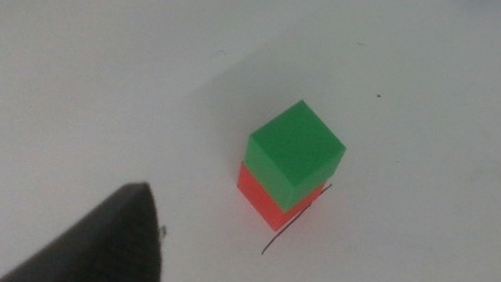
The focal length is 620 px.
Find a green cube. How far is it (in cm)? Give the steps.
Pixel: (294, 148)
Endpoints: (259, 180), (327, 127)
Size in the image = √((327 - 259)² + (180 - 127)²) = 86 px
Actual size ≈ 6.6 cm
Distance from the camera = focal length · actual size / size in the image = 620 · 6.6 / 86 = 47.6 cm
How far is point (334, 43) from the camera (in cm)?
62.5
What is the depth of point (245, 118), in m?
0.560
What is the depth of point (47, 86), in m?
0.545
